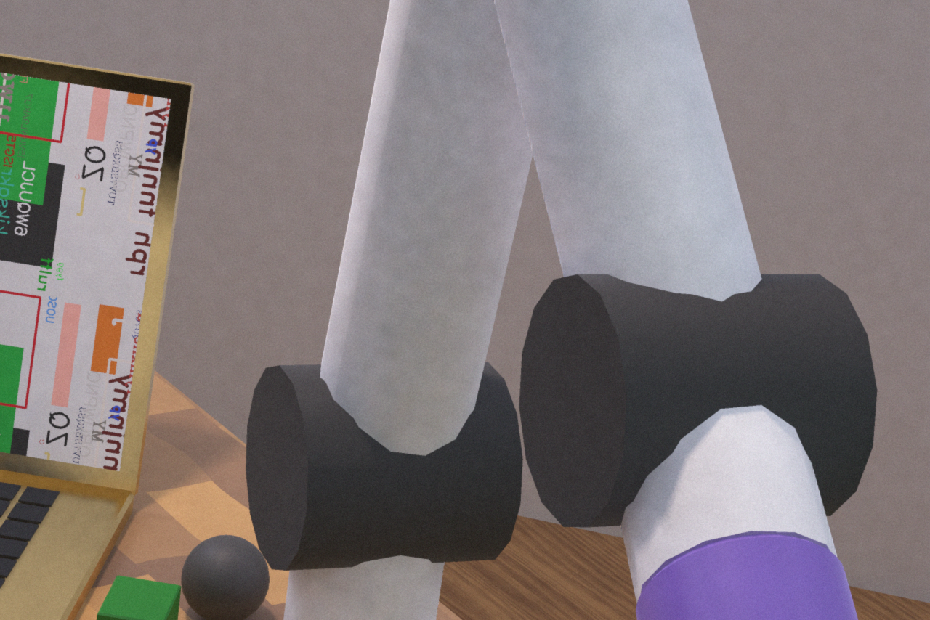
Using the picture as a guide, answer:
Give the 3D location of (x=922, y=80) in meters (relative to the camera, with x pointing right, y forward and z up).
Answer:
(0.595, 2.995, 0.298)

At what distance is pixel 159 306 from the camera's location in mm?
1119

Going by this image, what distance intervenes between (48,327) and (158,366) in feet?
7.36

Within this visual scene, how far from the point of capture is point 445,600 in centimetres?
303.5

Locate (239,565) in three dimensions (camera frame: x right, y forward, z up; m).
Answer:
(-0.100, 1.023, -0.114)

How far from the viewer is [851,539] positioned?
321.8 centimetres

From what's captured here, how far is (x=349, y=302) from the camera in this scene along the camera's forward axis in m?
0.83

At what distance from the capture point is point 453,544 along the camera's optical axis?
0.87m

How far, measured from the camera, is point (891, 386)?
3135mm

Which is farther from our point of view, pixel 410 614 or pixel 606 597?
pixel 606 597

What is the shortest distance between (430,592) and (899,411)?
2.33 meters

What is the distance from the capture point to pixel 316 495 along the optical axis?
0.84m

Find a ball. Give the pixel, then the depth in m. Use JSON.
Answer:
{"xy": [225, 578], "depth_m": 1.020}

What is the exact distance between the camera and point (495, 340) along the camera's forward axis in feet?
10.60

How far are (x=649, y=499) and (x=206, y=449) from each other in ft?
1.87

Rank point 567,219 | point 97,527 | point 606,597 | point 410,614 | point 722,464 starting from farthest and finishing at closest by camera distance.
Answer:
point 606,597
point 97,527
point 410,614
point 567,219
point 722,464

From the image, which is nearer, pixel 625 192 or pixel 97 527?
pixel 625 192

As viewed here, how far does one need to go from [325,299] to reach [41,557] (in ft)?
7.27
